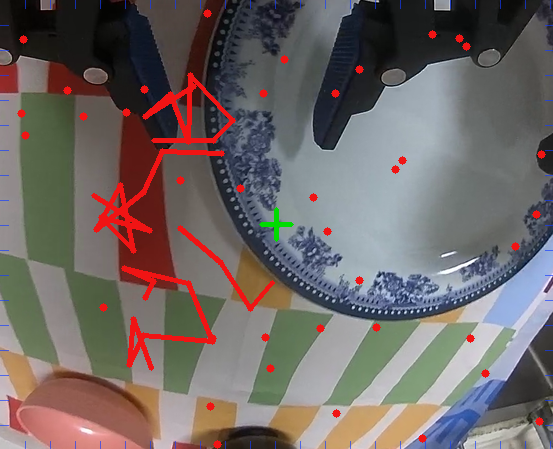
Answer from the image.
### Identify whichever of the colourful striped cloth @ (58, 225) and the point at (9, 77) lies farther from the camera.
the colourful striped cloth @ (58, 225)

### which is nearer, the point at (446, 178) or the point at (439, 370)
the point at (446, 178)

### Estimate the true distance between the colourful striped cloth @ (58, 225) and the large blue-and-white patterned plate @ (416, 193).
18.9 centimetres

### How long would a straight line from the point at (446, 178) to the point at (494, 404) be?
39.6 centimetres

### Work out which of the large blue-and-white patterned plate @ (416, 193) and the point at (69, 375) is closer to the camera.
the large blue-and-white patterned plate @ (416, 193)

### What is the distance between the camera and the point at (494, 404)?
34.6 centimetres

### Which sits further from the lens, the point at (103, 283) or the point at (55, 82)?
the point at (103, 283)

